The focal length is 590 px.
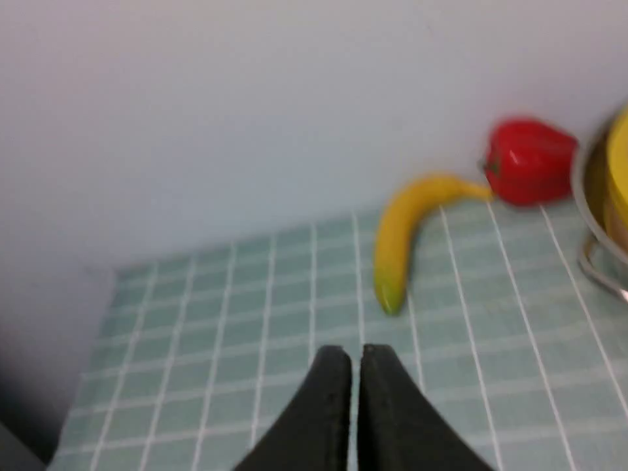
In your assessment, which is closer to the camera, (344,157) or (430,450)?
(430,450)

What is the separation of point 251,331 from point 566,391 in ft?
0.938

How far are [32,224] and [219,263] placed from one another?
0.191 m

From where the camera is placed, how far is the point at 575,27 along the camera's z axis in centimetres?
52.1

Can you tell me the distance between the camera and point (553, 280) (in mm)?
506

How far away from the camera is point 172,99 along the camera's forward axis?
542 mm

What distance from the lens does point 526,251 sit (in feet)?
1.770

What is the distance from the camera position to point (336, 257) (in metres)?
0.611

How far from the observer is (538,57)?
0.538m

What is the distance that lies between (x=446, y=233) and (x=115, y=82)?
338 mm

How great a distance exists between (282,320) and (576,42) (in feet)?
1.229

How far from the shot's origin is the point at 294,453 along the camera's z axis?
0.253ft

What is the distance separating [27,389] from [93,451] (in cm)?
32.5

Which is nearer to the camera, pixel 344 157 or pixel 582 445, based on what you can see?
pixel 582 445

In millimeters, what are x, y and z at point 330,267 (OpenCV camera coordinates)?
(16, 33, 604)

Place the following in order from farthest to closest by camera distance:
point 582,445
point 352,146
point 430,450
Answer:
point 352,146 → point 582,445 → point 430,450

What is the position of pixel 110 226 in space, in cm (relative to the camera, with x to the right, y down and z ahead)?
(-21.3, -0.9, 63.4)

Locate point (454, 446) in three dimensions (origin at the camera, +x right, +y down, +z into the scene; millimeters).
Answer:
(19, 28, 79)

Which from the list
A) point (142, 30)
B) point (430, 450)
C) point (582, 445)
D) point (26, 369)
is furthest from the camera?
point (26, 369)

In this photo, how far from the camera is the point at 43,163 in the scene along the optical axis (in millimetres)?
576

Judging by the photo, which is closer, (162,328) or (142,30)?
(142,30)

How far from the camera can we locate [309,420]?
0.280 feet

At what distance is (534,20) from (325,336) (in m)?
0.337
